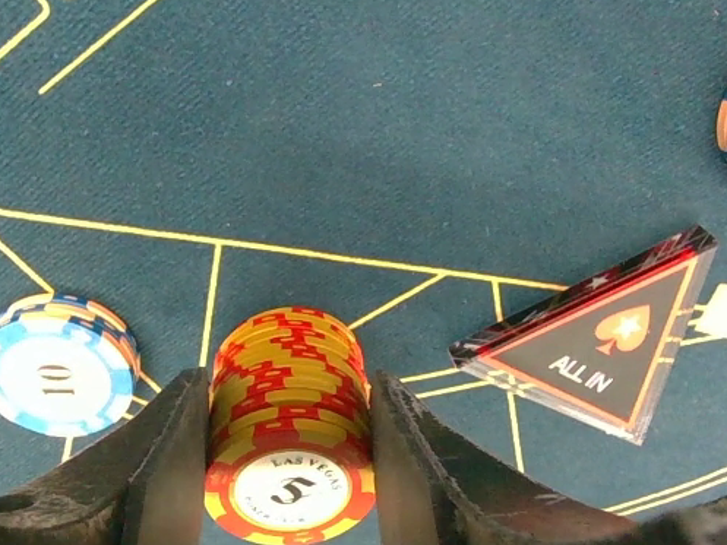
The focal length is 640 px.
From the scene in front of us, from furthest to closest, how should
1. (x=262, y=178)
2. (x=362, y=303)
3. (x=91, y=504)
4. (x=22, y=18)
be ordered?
(x=362, y=303)
(x=262, y=178)
(x=22, y=18)
(x=91, y=504)

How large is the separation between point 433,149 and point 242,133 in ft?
0.144

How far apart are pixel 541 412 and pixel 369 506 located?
11.7cm

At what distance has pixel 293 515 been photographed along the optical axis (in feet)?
0.424

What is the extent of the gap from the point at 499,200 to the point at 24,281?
11.9cm

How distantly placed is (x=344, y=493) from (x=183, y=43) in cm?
9.8

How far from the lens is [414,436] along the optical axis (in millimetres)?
101

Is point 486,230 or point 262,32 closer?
point 262,32

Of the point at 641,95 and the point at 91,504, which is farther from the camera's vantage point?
the point at 641,95

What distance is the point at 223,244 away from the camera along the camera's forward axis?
0.154 metres

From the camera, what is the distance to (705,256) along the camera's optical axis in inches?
6.54

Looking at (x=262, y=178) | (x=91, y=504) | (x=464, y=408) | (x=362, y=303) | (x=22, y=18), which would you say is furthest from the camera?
(x=464, y=408)

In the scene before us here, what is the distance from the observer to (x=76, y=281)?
15.3 centimetres

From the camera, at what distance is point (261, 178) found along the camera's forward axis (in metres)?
0.147

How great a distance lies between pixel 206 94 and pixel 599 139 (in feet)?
0.296

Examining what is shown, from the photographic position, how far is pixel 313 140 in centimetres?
14.4

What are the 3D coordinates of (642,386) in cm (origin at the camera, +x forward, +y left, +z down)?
(18.7, -7.9, 3.3)

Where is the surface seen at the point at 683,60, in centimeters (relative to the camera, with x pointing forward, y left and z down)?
(14.8, -6.9, -4.6)

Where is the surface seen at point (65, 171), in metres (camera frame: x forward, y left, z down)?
(0.139, 0.068, -0.023)

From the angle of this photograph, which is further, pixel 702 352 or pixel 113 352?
pixel 702 352

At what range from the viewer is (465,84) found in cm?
14.3

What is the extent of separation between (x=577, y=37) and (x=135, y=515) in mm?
128

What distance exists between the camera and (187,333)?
0.543 feet
